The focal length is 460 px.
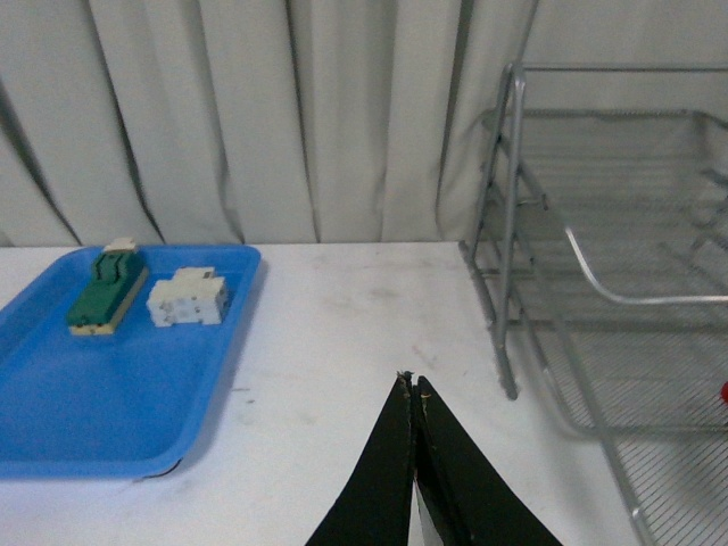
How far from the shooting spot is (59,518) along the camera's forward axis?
33.2 centimetres

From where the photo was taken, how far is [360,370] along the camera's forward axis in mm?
456

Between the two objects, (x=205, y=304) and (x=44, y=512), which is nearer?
(x=44, y=512)

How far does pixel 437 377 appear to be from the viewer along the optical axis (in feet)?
1.462

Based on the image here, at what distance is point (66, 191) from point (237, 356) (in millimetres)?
349

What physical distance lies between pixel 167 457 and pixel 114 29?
439 mm

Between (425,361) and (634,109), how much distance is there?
14.98 inches

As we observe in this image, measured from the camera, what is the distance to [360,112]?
535 millimetres

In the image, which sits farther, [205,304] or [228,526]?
[205,304]

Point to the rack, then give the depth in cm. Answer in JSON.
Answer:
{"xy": [511, 283], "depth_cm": 43.9}

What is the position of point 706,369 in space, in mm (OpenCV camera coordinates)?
(334, 87, 437)

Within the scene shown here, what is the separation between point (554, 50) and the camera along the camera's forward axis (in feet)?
1.612

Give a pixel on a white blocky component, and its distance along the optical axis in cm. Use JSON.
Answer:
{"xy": [189, 298], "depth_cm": 49.3}

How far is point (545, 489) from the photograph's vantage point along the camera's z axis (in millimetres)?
347

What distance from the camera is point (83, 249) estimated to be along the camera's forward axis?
1.956 feet

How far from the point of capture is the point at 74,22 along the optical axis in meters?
0.474

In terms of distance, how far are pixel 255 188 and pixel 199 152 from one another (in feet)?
0.259

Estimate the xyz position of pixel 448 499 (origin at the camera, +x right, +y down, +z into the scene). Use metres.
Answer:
(0.013, 0.033, 0.067)

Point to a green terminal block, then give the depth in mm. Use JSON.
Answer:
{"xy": [104, 291], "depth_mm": 515}

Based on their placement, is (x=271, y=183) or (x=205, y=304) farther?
(x=271, y=183)
